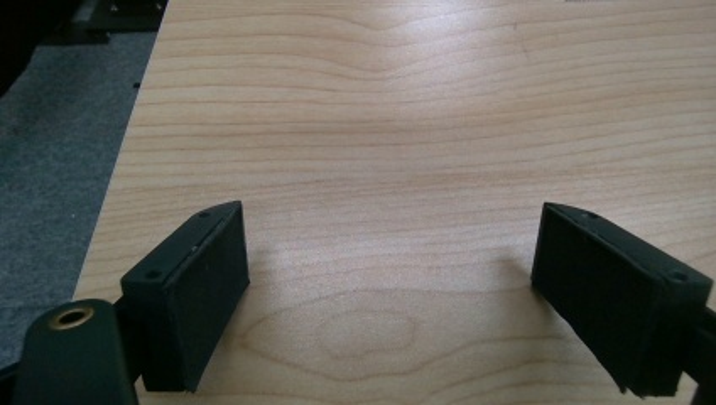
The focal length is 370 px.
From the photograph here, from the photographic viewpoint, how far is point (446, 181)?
118 millimetres

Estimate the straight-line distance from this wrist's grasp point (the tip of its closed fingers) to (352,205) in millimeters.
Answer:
13

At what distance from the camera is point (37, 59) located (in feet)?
3.83

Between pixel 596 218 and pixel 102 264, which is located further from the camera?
pixel 102 264

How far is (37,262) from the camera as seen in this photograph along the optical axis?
83.7 centimetres

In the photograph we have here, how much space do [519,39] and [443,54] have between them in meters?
0.03

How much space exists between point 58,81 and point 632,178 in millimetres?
1470

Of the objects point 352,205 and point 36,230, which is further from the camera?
point 36,230

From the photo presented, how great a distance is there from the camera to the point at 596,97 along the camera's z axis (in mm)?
136

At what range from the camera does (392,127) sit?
129 mm

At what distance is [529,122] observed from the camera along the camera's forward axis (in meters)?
0.13

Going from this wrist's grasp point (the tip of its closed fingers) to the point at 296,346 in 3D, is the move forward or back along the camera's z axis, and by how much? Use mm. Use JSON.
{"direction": "back", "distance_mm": 18}

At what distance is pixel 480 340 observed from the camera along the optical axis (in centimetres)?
9.5

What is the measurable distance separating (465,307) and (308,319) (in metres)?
0.04

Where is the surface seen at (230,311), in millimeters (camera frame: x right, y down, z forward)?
(-30, 26, 87)

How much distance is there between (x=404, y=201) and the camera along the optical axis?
11.5 cm

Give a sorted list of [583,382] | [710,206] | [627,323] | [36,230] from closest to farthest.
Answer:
1. [627,323]
2. [583,382]
3. [710,206]
4. [36,230]

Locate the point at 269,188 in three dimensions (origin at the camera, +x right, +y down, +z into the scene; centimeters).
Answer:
(-2.8, -0.4, 11.7)

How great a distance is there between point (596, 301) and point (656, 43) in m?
0.14

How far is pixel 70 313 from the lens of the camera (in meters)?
0.06

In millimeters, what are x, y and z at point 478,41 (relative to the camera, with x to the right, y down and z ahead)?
(51, -66, 150)

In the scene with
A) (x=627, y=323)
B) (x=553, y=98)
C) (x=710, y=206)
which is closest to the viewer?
(x=627, y=323)

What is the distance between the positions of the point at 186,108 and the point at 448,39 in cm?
10.7

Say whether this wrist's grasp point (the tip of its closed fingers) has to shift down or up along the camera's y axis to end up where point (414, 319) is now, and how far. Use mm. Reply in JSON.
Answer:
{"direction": "down", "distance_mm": 25}

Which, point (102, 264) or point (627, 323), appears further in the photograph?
point (102, 264)

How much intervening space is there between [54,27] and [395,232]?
1.62 m

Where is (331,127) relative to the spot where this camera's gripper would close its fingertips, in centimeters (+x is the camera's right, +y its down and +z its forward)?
(-1.9, -3.3, 1.6)
